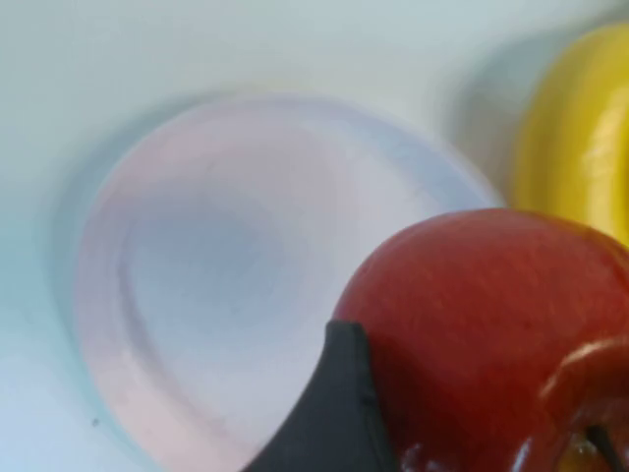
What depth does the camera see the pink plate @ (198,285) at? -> 259 mm
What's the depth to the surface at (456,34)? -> 226 mm
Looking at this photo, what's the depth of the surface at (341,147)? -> 237 mm
